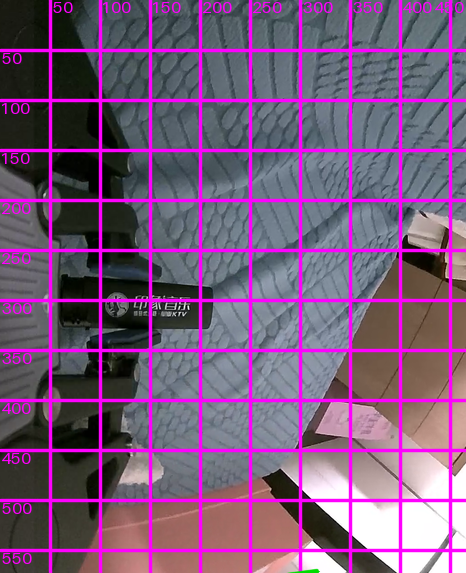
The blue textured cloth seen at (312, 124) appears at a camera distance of 21 cm.
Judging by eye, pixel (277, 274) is 26 cm from the camera.
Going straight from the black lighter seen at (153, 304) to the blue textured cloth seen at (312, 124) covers 16 cm.
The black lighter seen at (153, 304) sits 13 cm from the camera.
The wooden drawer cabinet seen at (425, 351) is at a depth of 77 cm.
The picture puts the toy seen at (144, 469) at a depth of 20 cm.
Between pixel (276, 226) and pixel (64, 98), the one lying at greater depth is pixel (276, 226).
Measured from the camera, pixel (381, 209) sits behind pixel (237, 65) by 14 cm.
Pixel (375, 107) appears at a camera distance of 18 cm.
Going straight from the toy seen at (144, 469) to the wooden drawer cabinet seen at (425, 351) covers 80 cm.
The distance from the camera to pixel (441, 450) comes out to 67 cm.
